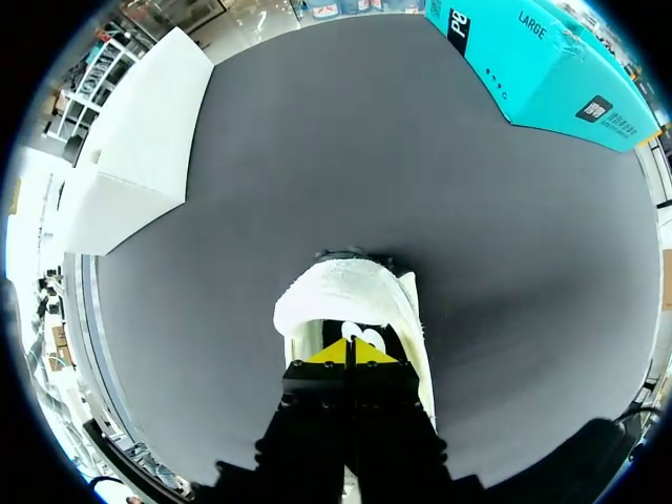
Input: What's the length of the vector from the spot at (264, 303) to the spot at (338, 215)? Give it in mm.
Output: ~109 mm
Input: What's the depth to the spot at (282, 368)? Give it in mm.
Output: The spot at (282, 368) sits about 192 mm away.
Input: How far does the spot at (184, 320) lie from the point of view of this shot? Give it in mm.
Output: It's about 211 mm away.
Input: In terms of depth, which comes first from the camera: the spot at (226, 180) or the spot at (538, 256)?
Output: The spot at (538, 256) is nearer.
